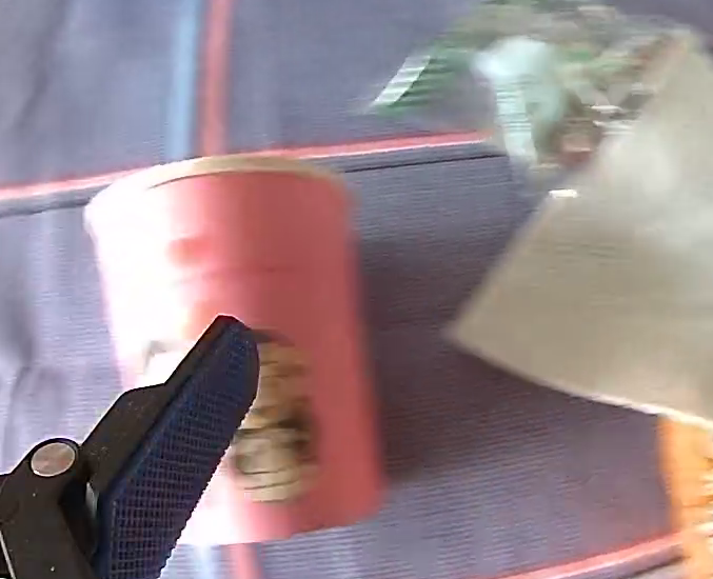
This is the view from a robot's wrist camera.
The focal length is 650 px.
Next: depth of the spot at pixel (358, 183) minus depth of the spot at pixel (282, 221). [inches] No need to be exact. Return JSON. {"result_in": 3}
Is it more than 5 inches from the camera to the spot at pixel (160, 467)? Return JSON. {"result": false}
Give me the depth of the spot at pixel (377, 370). [inches] No need to be exact. Return JSON. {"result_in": 8}
What's the camera depth reading for the spot at pixel (274, 308), in inches? No need to be exact. Return JSON. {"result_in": 6}
ok so the spot at pixel (616, 571) and the spot at pixel (103, 142), which one is further away from the camera in this shot
Return JSON. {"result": "spot at pixel (103, 142)"}
